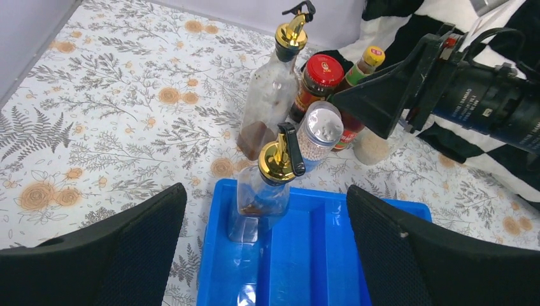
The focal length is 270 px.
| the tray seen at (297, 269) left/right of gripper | right |
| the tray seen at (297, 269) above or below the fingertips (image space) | below |
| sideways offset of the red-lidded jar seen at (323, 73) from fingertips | right by 8.8 cm |
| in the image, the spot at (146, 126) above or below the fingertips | above |
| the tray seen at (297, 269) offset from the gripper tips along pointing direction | 6.0 cm |
